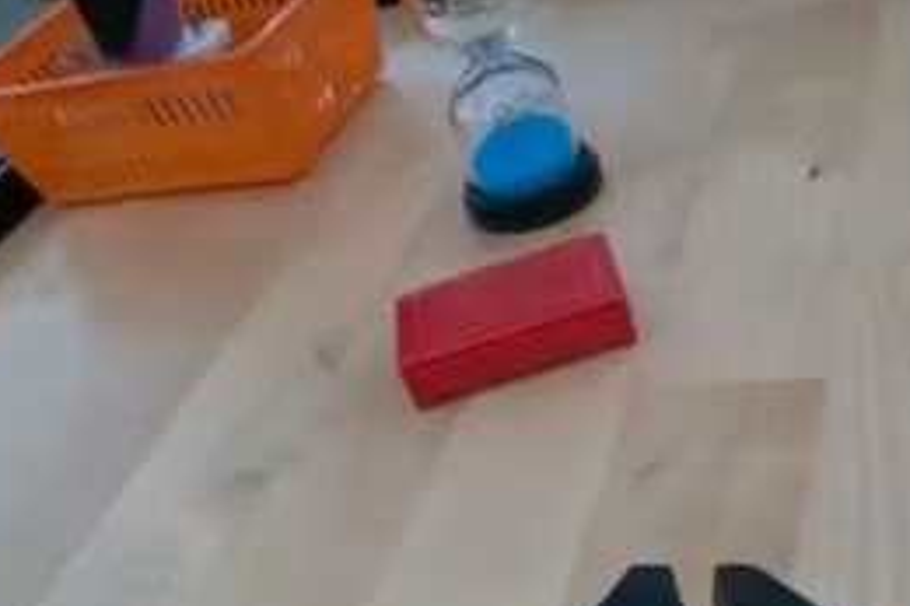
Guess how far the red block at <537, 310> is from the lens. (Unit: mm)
Maybe 294 millimetres.

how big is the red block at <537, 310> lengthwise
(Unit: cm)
6.0 centimetres, roughly.

